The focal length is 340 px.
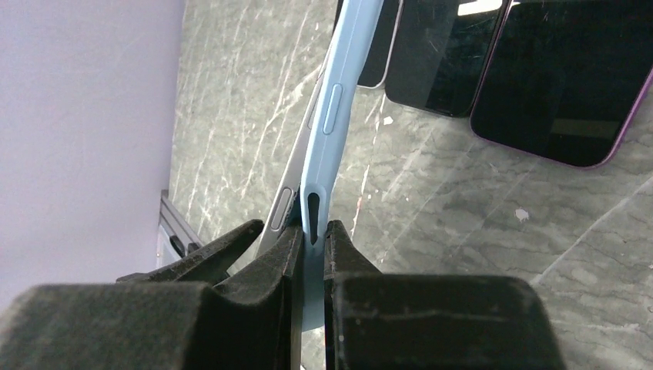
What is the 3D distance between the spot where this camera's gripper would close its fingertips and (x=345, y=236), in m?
0.03

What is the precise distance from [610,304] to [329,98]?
6.33 inches

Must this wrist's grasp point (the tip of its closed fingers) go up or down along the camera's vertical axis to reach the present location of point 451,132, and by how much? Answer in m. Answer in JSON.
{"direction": "up", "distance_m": 0.051}

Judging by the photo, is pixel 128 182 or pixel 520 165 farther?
pixel 128 182

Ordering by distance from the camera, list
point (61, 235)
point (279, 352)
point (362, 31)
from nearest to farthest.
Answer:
point (279, 352)
point (362, 31)
point (61, 235)

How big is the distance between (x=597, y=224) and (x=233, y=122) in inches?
15.66

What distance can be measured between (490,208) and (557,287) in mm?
52

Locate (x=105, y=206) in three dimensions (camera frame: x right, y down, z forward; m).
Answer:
(-0.430, 0.044, 0.626)

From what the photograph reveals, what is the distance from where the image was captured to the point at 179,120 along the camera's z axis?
0.61 m

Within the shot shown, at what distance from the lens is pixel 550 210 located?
172 mm

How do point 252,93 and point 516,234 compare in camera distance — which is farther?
point 252,93

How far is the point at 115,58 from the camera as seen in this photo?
1.852ft

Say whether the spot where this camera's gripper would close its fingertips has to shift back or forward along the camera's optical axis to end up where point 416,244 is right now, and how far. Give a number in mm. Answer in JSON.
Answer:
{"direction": "forward", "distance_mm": 84}

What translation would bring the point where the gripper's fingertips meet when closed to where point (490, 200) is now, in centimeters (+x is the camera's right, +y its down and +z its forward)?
(9.8, -0.9, 4.6)

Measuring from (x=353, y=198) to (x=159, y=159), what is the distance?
52.9 cm

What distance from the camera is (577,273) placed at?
0.16 m

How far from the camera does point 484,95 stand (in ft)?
0.62

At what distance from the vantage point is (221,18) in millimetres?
467

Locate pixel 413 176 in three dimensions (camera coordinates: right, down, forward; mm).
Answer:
(57, -5, 234)

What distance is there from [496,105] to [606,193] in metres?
0.07

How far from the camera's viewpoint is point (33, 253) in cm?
57.7

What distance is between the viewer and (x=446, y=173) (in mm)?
216

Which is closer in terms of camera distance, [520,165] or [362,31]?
[362,31]

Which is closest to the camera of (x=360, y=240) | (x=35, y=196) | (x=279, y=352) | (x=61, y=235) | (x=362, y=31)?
(x=279, y=352)

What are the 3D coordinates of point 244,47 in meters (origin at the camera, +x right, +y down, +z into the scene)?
(-0.110, -0.170, 0.417)

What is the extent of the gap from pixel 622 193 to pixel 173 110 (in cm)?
67.9

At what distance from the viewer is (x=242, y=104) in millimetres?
422
